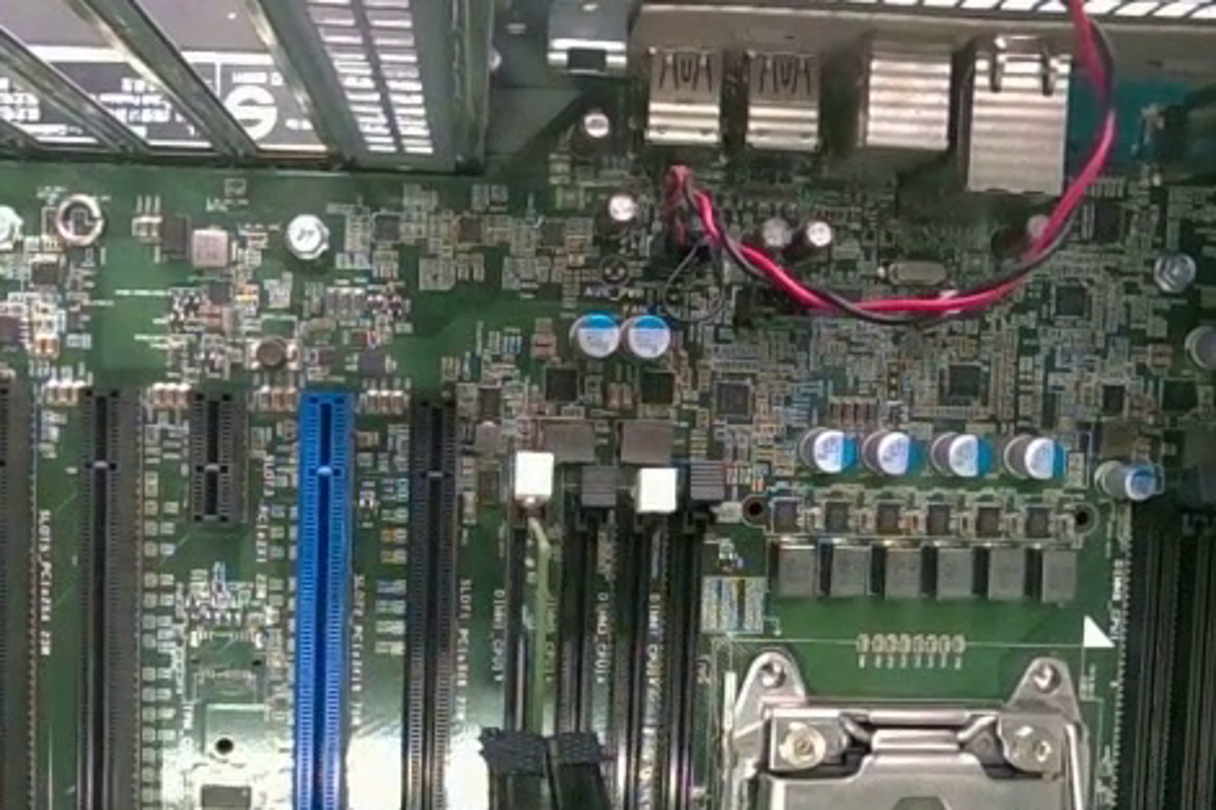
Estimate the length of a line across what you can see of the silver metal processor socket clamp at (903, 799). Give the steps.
True size ≈ 7.2 cm
Edge pixels: (731, 797), (1090, 803)
Size in the image = √((1090 − 731)² + (803 − 797)²) = 359 px
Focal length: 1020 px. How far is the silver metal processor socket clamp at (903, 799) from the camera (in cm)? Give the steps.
Distance = focal length × true size ÷ size in the image = 1020 × 7.2 ÷ 359 = 20.5 cm
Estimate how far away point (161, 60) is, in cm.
13.7
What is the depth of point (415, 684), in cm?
19.8
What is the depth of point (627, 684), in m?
0.199
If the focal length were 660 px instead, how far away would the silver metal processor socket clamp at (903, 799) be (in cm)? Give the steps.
Distance = focal length × true size ÷ size in the image = 660 × 7.2 ÷ 359 = 13.2 cm
